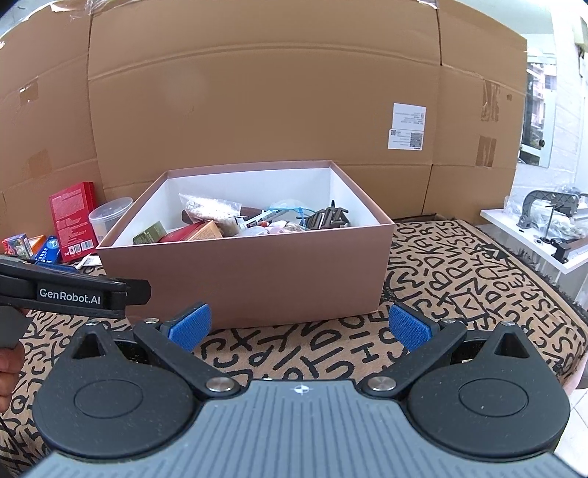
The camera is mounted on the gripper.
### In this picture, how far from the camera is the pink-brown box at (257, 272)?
10.0 in

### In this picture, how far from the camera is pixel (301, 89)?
16.2 in

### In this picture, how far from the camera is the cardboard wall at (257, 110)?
16.5 in

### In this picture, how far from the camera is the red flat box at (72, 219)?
15.2 in

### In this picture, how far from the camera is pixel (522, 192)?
24.9 in

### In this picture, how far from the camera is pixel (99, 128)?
14.7 in

